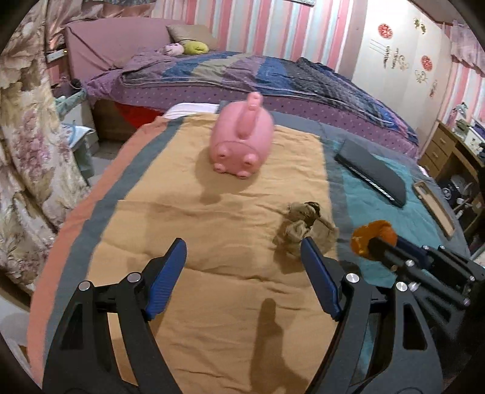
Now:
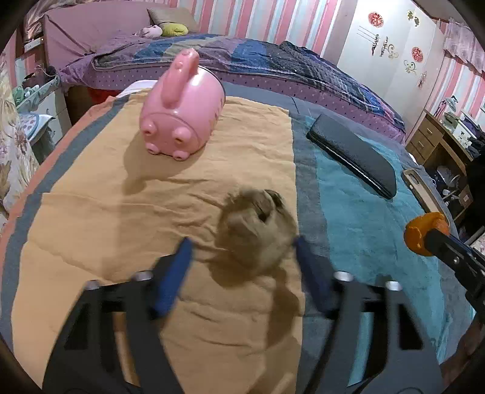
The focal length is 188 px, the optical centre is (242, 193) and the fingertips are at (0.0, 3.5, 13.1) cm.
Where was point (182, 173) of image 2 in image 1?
[248, 189]
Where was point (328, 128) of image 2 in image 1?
[351, 151]
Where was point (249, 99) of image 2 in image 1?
[287, 126]
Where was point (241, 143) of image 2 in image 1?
[286, 165]
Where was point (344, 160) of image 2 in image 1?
[364, 177]
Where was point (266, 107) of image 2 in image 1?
[301, 134]
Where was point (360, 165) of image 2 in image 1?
[377, 180]
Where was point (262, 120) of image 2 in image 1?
[300, 146]
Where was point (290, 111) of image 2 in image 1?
[321, 137]
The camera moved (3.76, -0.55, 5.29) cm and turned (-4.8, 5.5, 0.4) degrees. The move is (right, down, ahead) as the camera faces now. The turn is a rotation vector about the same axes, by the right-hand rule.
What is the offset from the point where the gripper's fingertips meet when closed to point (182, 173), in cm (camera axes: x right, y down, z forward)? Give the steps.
Match in image 1: (248, 189)
Lens distortion: small
Without the rotation = (248, 189) rotated by (4.8, -5.5, -0.4) degrees = (230, 173)
Disparity in x = 230 - 182 = 48 px
Pixels from centre = 230 - 242 = -12 px
Depth = (focal length * move right - pixels from centre * move ahead) / disparity = (188 * 3.76 - (-12) * 5.29) / 48 = (706.88 - (-63.48)) / 48 = 770.36 / 48 = 16.0 cm
Right of the camera: about -5.4 cm
Down from the camera: about -1.7 cm
From the fingertips = (right, down, depth) - fingertips = (-5.4, -1.7, 16.0) - (0.0, 3.5, 13.1) = (-5.4, -5.2, 2.9) cm
If I closed now, would that point be between the fingertips? no
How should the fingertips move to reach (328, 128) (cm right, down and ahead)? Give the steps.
Match in image 1: (351, 151)
Lens distortion: too large to triangulate
Depth: about 22.8 cm
Right of the camera: about 11.8 cm
Down from the camera: about -8.8 cm
From the fingertips = (right, down, depth) - fingertips = (11.8, -8.8, 22.8) - (0.0, 3.5, 13.1) = (11.8, -12.3, 9.7) cm
If I closed now, would that point be between the fingertips? no
